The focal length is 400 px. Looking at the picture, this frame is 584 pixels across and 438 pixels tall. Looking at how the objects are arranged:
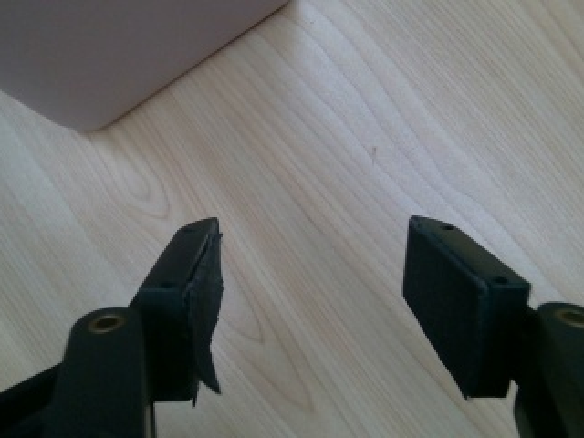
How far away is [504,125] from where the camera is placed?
0.676 feet

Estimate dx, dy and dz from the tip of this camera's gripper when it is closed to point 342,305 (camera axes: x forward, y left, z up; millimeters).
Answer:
(81, -19, -36)

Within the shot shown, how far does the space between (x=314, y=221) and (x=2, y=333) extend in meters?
0.16

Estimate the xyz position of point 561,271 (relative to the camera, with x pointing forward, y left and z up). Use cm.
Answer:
(19.9, -13.3, -2.6)

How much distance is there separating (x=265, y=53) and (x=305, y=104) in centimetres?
3.4

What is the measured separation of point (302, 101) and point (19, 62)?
0.12 meters

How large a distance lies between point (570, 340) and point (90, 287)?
191 mm

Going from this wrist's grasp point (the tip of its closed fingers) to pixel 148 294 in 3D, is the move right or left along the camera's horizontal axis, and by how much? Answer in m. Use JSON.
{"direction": "left", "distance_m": 0.031}

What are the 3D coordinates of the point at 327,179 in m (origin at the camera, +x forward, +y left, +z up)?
(0.199, -0.018, 0.020)

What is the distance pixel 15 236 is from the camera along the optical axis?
191 mm

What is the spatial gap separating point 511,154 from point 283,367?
0.514 ft

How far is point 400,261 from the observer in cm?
19.6

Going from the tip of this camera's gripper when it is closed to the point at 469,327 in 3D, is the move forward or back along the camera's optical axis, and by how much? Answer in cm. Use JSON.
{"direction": "back", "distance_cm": 3.8}

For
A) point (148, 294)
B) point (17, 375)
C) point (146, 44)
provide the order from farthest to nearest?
point (17, 375)
point (146, 44)
point (148, 294)

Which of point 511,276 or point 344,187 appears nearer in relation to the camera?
point 511,276

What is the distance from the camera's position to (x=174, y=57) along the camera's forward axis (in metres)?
0.18

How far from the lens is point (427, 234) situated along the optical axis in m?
0.09

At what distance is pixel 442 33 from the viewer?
21.0 cm

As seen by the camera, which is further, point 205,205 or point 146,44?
point 205,205

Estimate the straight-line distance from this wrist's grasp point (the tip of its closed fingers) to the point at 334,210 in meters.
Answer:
0.09

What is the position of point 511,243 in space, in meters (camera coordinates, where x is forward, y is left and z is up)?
(0.199, -0.109, -0.012)

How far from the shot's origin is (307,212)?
197mm

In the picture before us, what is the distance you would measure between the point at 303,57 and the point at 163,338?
0.17m

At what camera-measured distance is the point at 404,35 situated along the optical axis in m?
0.21

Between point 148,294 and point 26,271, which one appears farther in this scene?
point 26,271

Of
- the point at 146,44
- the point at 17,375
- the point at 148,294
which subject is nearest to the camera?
the point at 148,294

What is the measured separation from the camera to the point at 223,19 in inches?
7.08
